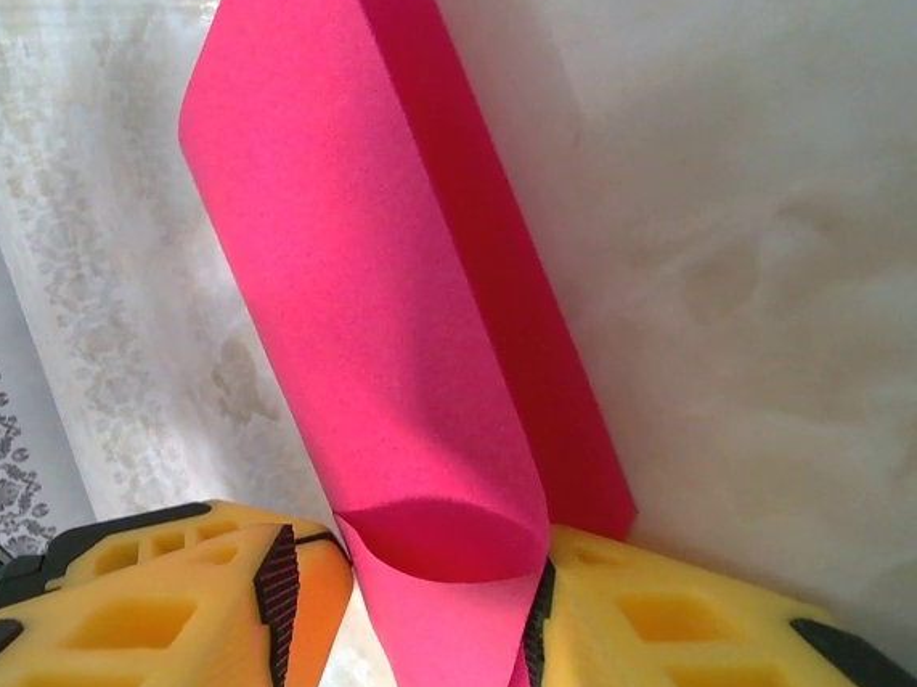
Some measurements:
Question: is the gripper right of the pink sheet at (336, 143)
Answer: Yes.

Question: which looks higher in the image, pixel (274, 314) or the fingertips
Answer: Pixel (274, 314).

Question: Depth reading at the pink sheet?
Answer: Approximately 0.11 m.

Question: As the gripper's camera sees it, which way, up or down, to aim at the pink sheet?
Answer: Up.

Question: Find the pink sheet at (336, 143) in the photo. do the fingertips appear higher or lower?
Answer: Lower.

